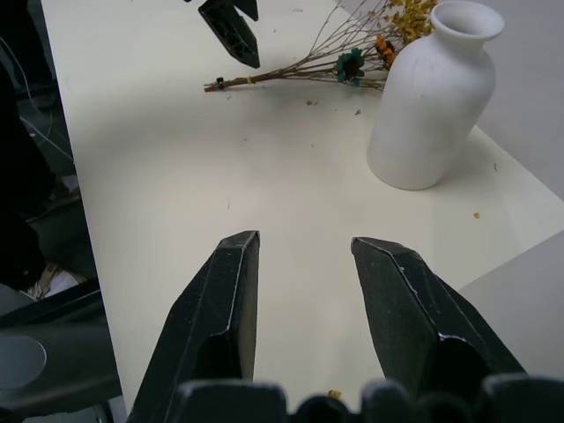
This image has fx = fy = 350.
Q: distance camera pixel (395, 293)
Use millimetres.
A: Around 73 mm.
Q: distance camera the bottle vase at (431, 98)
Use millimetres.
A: Around 252 mm.
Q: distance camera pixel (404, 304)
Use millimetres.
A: Around 69 mm.
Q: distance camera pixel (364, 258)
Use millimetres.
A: Around 93 mm.
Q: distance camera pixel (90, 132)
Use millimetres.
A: Around 343 mm.
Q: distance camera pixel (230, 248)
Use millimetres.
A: Around 79 mm.
